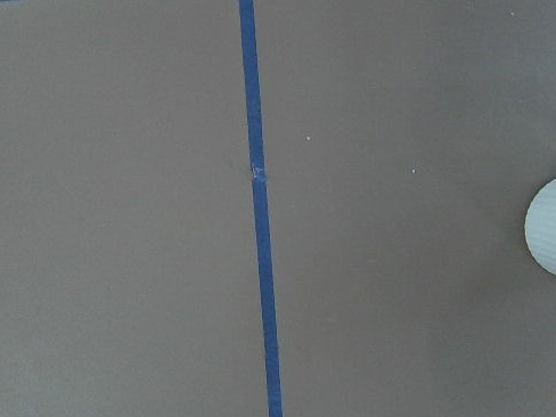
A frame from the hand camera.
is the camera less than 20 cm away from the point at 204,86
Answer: No
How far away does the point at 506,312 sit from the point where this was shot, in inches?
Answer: Depth: 15.5 in.
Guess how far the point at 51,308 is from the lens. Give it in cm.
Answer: Around 37.3 cm.
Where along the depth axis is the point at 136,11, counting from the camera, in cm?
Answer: Approximately 36.1 cm.
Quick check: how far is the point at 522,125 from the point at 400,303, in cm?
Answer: approx 15.3 cm
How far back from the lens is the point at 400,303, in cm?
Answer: 38.8 cm, roughly.
